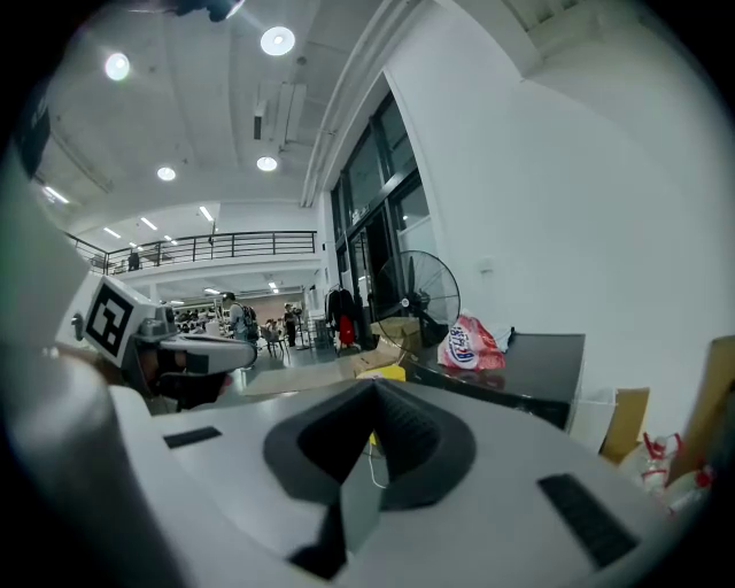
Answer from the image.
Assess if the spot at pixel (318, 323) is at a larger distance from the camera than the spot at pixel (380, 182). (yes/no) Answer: Yes.
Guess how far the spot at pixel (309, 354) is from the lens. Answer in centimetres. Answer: Maybe 390 cm.
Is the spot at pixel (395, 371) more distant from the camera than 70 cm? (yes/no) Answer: Yes.
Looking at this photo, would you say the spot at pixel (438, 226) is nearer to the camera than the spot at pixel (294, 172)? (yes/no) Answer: Yes.
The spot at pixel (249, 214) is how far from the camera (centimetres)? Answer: The camera is 442 cm from the spot at pixel (249, 214).
